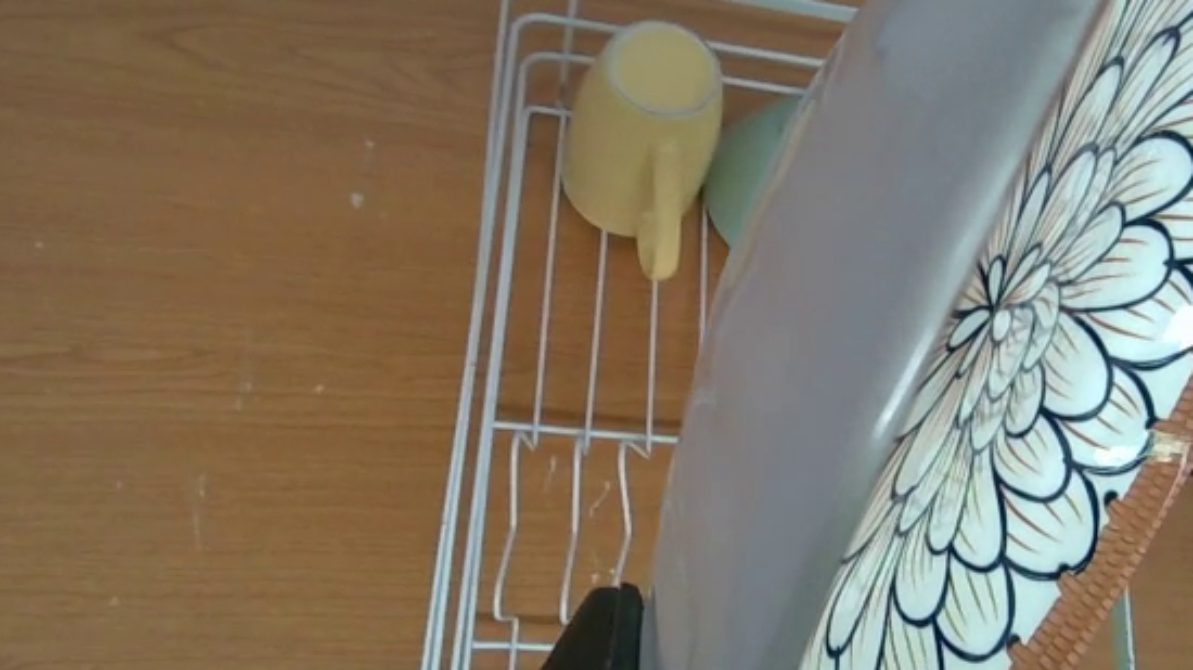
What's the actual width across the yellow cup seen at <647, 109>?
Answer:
2.9 inches.
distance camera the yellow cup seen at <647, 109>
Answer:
15.5 inches.
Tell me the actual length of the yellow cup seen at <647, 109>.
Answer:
4.7 inches.
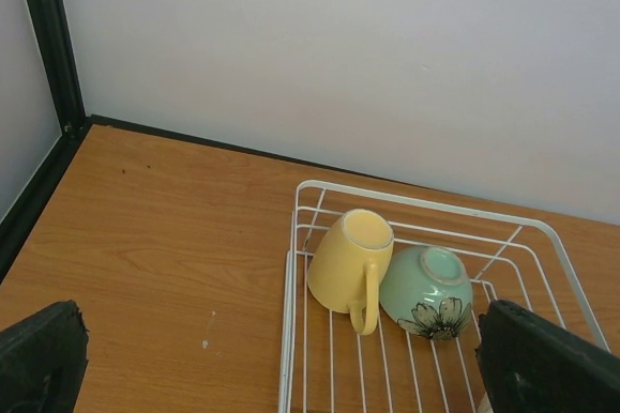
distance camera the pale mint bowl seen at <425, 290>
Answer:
18.2 inches.
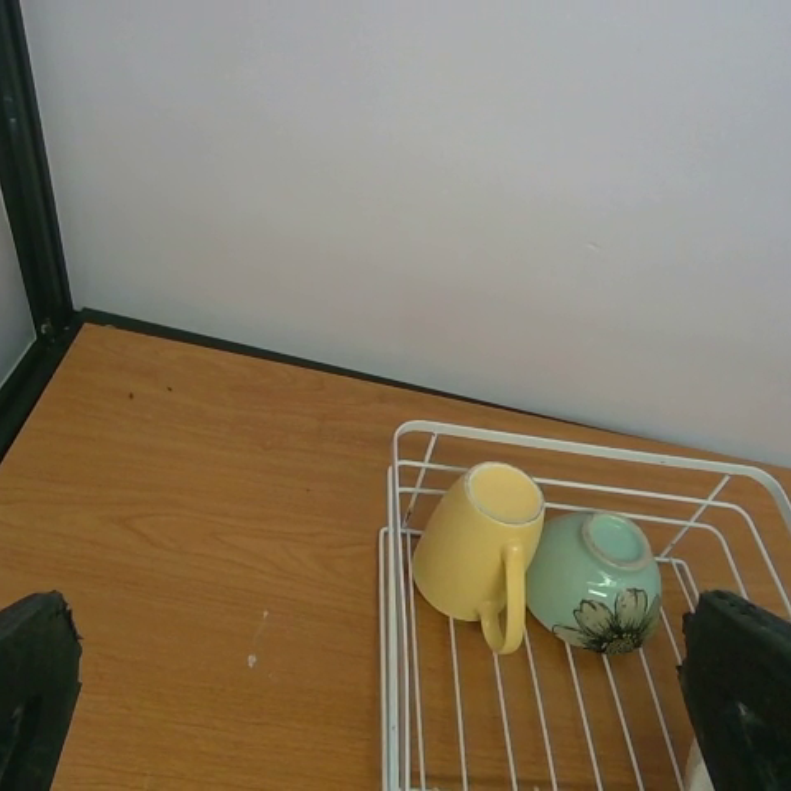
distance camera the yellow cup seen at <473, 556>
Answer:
17.3 inches.
